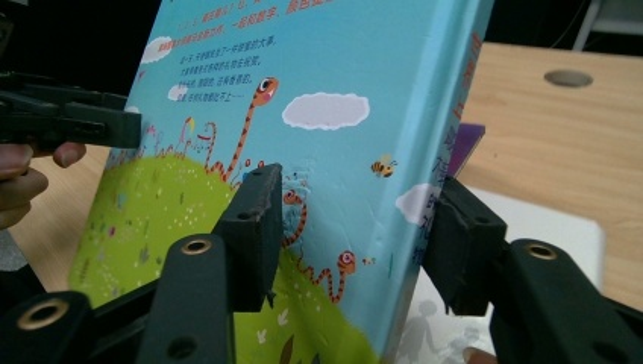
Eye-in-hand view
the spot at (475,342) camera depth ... 15 cm
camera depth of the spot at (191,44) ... 22 cm
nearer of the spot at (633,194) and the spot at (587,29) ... the spot at (633,194)
